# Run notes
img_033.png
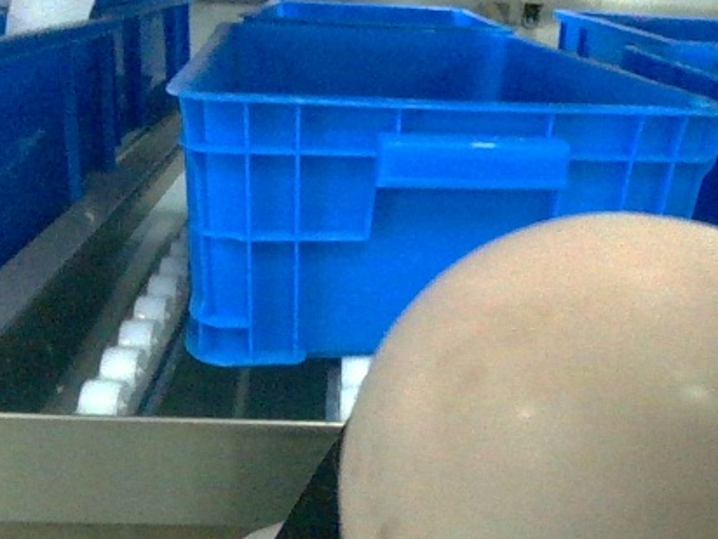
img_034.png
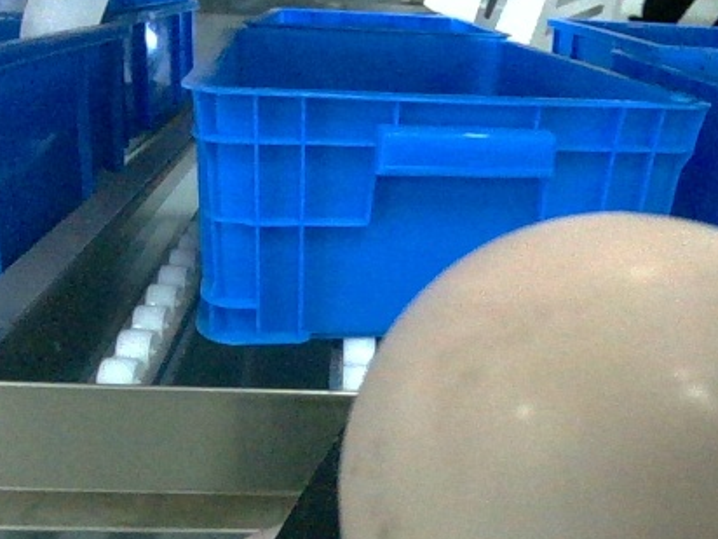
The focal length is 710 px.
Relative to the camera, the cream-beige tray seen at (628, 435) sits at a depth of 2.5 inches.
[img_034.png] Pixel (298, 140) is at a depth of 15.4 inches.
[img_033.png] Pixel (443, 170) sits 14.2 inches from the camera.
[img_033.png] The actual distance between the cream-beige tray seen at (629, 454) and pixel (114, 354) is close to 16.4 inches.
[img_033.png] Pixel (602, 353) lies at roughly 2.7 inches from the camera.
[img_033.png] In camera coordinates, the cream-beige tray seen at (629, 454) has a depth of 2.5 inches.
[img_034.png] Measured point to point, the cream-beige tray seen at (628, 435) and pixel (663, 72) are 26.3 inches apart.
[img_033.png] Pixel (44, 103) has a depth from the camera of 21.3 inches.
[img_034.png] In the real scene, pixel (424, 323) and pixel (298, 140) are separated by 12.6 inches, point to point.
